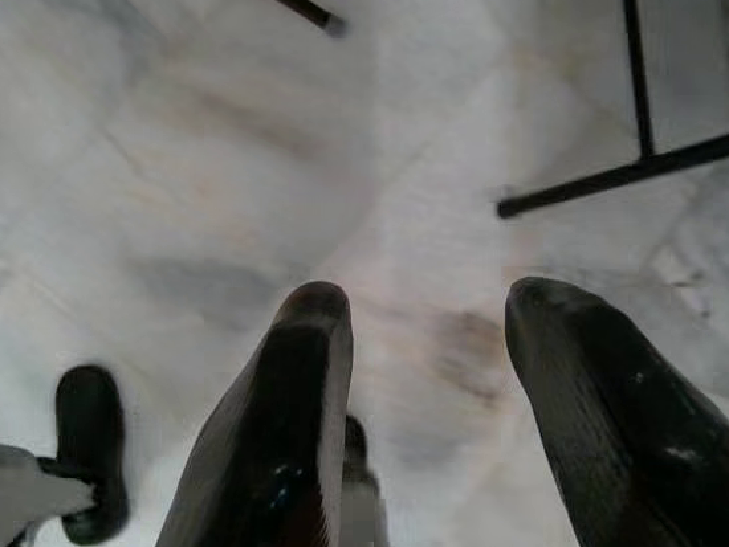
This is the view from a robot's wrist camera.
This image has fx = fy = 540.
What is the true 3D distance from the spot at pixel (114, 171) to the pale marble floor at (149, 121) (mm)? Just the number.
76
Compute the depth of the pale marble floor at (149, 121) in camera coordinates. (Unit: mm) Just the number.
672
What's the distance to the spot at pixel (453, 94) from the camera position (mm)? Just the number.
697
If I'm looking through this camera, how far away is the spot at pixel (100, 219) (mm)? Just the number.
655
what is distance of the spot at pixel (406, 301) to the camera
(Unit: mm) Just the number.
662
